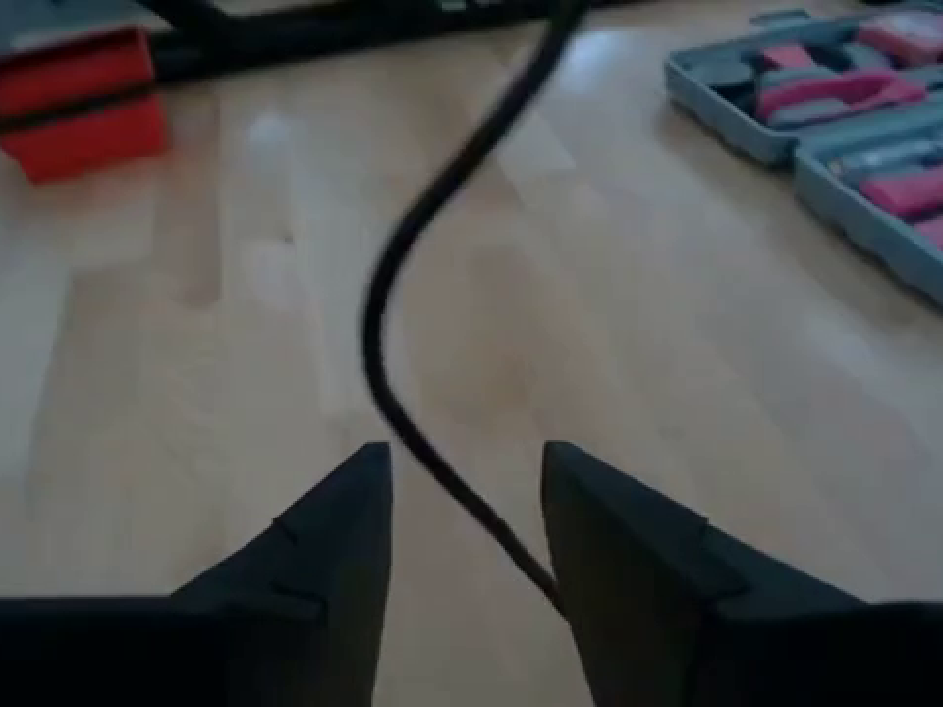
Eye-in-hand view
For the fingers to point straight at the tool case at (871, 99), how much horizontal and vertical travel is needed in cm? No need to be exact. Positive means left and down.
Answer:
-27, -7
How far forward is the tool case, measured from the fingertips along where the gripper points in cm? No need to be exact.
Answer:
31
